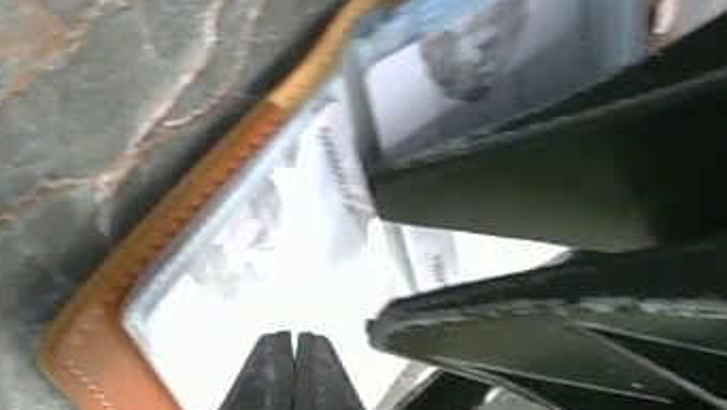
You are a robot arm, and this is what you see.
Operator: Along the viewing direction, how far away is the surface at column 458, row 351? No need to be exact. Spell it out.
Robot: eighteen centimetres
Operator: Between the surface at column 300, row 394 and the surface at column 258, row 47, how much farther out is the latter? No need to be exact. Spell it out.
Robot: four centimetres
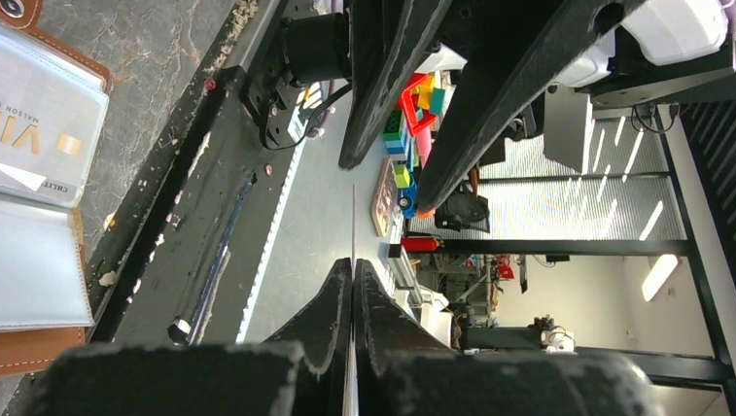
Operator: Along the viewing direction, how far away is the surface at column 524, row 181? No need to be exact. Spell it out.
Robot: four hundred eight centimetres
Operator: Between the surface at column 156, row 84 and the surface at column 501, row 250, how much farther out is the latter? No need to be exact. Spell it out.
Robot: three hundred sixty-one centimetres
